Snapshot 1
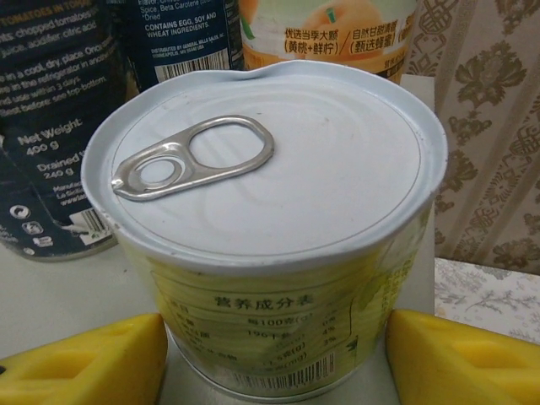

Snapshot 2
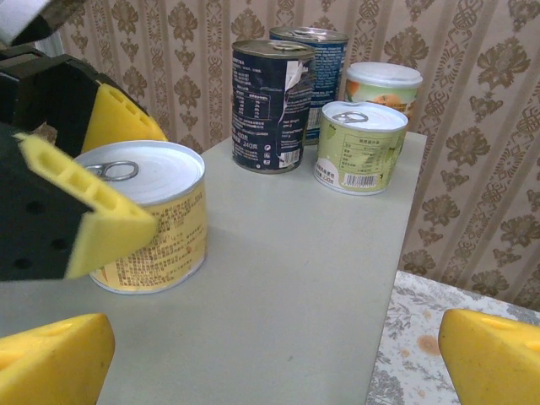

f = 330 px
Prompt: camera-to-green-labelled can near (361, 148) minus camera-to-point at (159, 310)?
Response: 9.2 centimeters

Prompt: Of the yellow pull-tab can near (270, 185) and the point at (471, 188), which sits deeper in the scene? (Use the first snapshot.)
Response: the point at (471, 188)

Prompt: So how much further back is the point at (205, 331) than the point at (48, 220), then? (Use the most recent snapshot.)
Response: 5.1 centimeters

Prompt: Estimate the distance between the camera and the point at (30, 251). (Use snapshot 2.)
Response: 12.3 centimeters

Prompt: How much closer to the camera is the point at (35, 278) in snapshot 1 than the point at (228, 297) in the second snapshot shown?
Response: 6.9 centimeters

